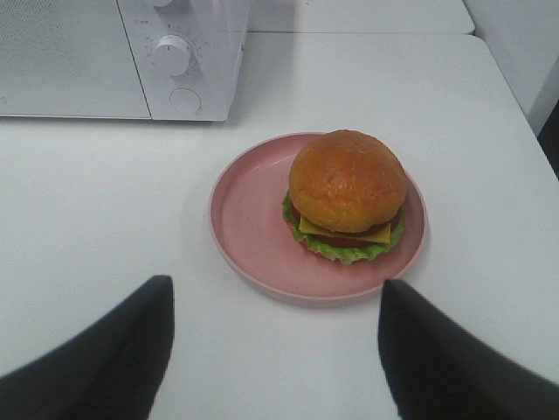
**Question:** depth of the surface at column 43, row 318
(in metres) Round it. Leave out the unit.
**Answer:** 0.38

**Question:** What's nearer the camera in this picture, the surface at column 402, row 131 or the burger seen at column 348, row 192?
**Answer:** burger seen at column 348, row 192

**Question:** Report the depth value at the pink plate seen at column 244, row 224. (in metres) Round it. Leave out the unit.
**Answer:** 0.44

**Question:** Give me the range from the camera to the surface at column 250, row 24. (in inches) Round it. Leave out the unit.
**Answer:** 28

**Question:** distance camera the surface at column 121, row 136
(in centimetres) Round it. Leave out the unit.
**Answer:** 53

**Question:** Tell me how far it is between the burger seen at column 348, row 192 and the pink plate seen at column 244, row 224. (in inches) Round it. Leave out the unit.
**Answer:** 5

